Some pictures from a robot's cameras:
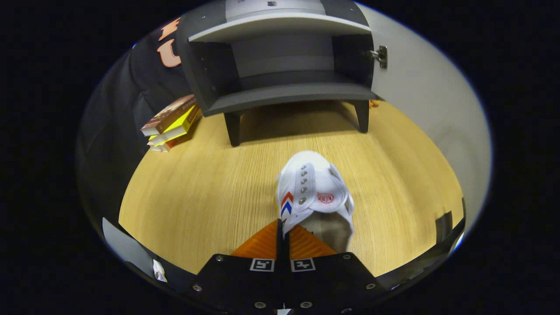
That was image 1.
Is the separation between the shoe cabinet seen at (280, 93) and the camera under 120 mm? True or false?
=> False.
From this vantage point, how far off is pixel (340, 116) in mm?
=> ~342 mm.
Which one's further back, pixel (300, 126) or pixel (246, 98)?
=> Pixel (300, 126).
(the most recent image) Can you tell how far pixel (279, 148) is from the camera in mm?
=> ~284 mm.
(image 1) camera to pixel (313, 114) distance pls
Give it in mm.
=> ~357 mm.
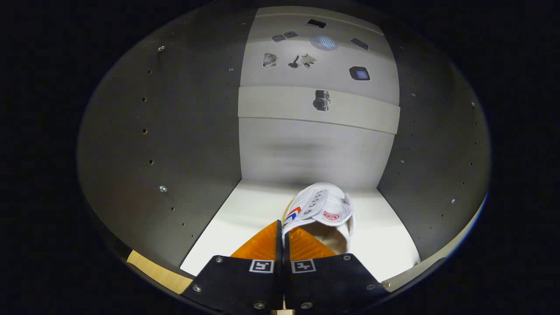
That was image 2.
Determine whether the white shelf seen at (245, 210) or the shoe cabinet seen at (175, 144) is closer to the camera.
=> The shoe cabinet.
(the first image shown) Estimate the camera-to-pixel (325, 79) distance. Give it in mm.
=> ~279 mm.
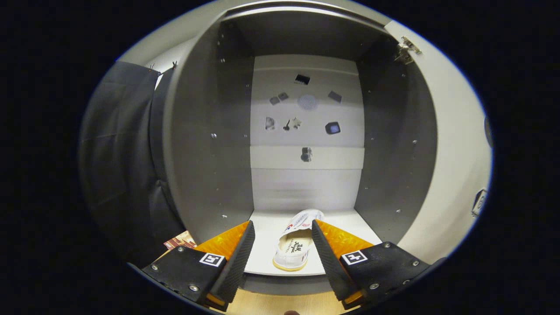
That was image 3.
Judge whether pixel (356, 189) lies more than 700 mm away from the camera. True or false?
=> False.
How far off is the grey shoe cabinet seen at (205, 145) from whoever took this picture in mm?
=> ~191 mm.
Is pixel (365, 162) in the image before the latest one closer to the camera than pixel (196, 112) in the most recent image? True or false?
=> False.
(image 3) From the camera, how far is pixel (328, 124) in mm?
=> ~392 mm.
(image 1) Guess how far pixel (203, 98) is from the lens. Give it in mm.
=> ~204 mm.
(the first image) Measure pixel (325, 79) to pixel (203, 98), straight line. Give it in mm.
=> ~274 mm.
